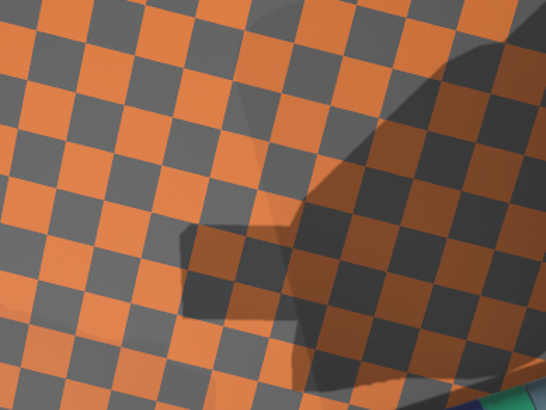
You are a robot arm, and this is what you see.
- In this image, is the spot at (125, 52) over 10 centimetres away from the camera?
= yes
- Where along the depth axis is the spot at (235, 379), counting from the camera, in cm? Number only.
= 14.6
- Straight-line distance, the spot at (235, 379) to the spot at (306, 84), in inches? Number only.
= 2.6
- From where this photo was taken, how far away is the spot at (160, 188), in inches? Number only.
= 5.5
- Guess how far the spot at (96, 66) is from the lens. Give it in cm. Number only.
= 13.6
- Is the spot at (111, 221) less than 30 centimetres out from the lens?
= yes
